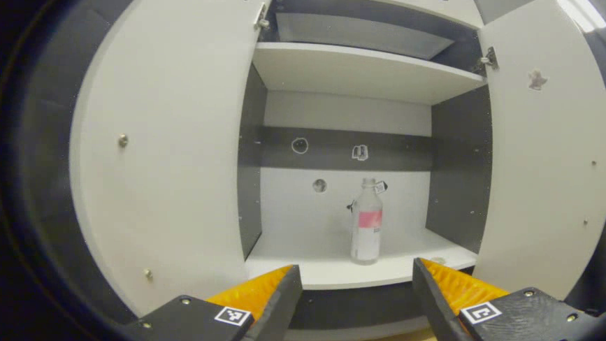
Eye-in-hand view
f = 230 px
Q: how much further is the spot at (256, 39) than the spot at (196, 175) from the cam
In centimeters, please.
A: approx. 11.0 centimetres
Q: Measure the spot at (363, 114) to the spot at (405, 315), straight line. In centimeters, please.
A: approx. 65.8 centimetres
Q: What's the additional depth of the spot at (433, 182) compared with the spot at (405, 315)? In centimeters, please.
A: approx. 17.6 centimetres
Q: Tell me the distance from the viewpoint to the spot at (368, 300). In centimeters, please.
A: approx. 52.7 centimetres
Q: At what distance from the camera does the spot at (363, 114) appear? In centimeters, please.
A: approx. 60.6 centimetres
